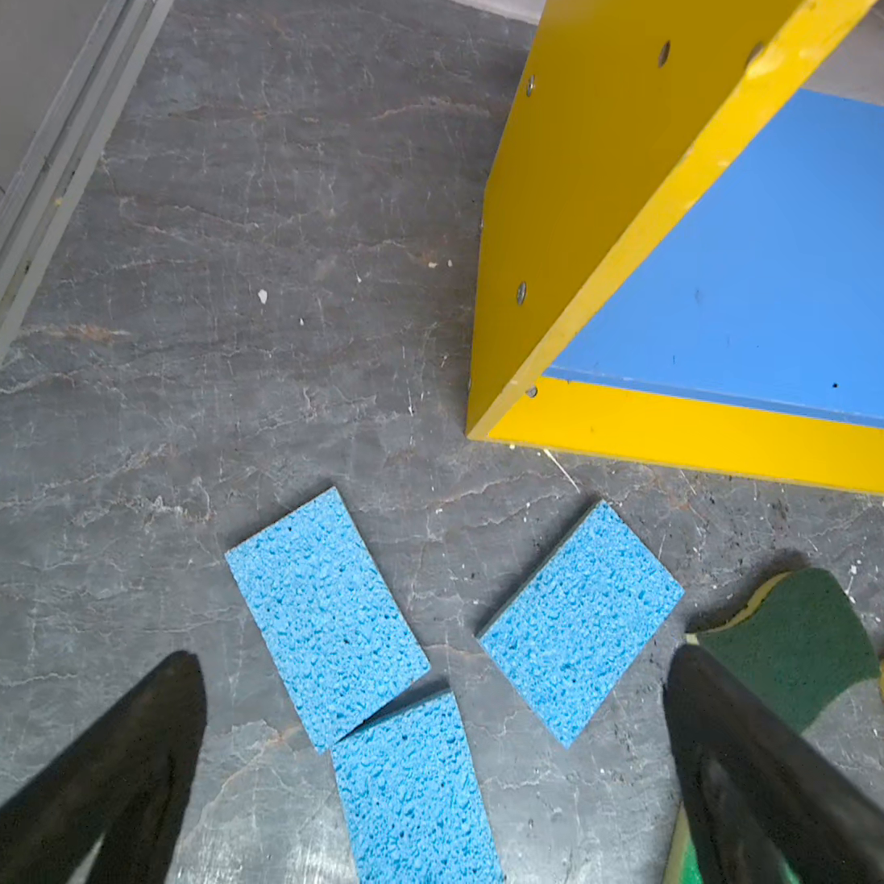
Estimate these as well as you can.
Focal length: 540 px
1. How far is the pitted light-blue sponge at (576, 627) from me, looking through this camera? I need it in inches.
About 13.4 inches
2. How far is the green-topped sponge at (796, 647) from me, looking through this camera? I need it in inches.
About 13.7 inches
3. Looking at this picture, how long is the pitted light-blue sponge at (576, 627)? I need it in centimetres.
About 11.9 centimetres
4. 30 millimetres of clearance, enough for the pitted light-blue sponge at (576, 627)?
Nope
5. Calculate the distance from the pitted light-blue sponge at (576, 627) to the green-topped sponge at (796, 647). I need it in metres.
About 0.144 metres
